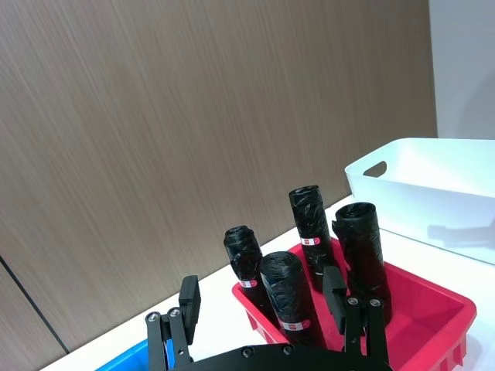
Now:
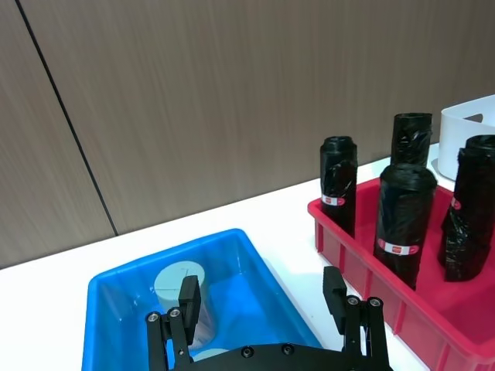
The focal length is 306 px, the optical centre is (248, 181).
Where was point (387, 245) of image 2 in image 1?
[284, 324]
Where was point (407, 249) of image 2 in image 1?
[300, 325]
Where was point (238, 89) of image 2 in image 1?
[160, 190]
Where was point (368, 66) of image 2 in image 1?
[275, 142]
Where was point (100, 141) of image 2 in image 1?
[35, 268]
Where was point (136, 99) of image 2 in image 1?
[64, 222]
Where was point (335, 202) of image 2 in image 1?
[249, 285]
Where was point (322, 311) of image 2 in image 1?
out of view
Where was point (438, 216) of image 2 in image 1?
hidden
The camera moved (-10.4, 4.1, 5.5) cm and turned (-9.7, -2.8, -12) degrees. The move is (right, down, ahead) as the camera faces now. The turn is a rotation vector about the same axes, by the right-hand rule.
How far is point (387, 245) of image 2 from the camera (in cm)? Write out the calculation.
Match in image 1: (284, 324)
Lens distortion: small
With the camera's turn undone = (284, 324) rotated by (9.7, 2.8, 12) degrees = (273, 271)
Parallax in x = 273 - 387 = -114 px
Pixels from centre = 273 - 248 = 25 px
Depth = (focal length * move right - pixels from centre * move ahead) / parallax = (306 * (-10.4) - 25 * 5.5) / (-114) = (-3182.4 - 137.5) / (-114) = -3319.9 / (-114) = 29.1 cm
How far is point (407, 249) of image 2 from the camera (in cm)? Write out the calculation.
Match in image 1: (300, 325)
Lens distortion: small
With the camera's turn undone = (300, 325) rotated by (9.7, 2.8, 12) degrees = (287, 275)
Parallax in x = 287 - 407 = -120 px
Pixels from centre = 287 - 248 = 39 px
Depth = (focal length * move right - pixels from centre * move ahead) / parallax = (306 * (-10.4) - 39 * 5.5) / (-120) = (-3182.4 - 214.5) / (-120) = -3396.9 / (-120) = 28.3 cm
